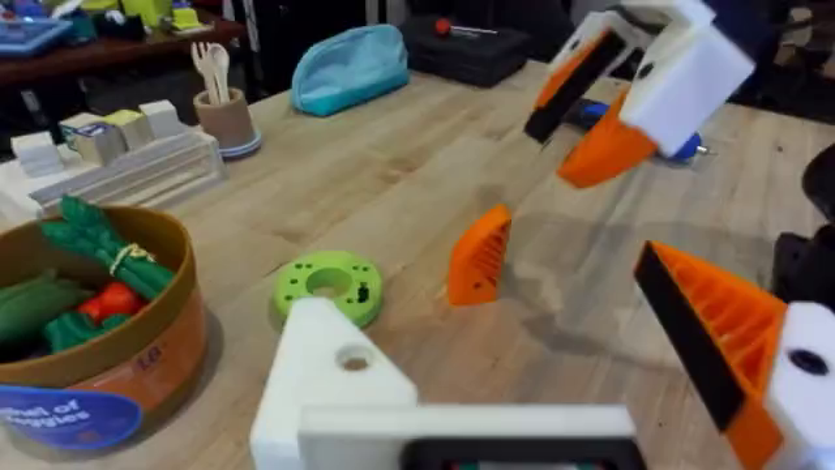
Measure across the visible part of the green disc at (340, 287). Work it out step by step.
Physical size ≈ 8.6 cm
Endpoints: (277, 283), (381, 291)
Apparent size = √((381 − 277)² + (291 − 283)²) = 104 px
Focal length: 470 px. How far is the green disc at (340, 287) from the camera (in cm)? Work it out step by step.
Depth = focal length × physical size ÷ apparent size = 470 × 8.6 ÷ 104 = 38.9 cm
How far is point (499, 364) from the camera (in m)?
0.354
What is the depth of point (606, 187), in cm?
56.2
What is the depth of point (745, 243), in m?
0.483
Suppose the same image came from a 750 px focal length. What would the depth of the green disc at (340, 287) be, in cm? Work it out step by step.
Depth = focal length × physical size ÷ apparent size = 750 × 8.6 ÷ 104 = 62.0 cm
